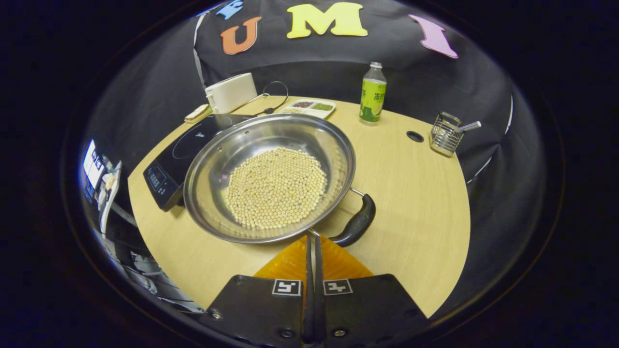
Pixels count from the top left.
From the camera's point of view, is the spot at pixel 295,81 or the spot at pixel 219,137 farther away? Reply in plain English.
The spot at pixel 295,81 is the more distant one.
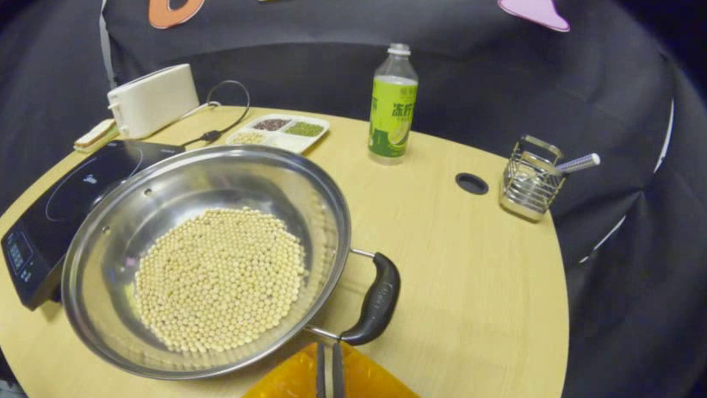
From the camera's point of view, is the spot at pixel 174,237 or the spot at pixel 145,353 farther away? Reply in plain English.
The spot at pixel 174,237 is the more distant one.
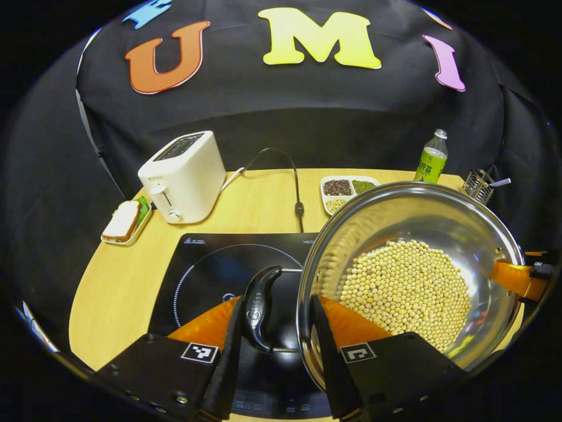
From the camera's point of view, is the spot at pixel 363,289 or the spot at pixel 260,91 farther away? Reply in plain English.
The spot at pixel 260,91 is the more distant one.
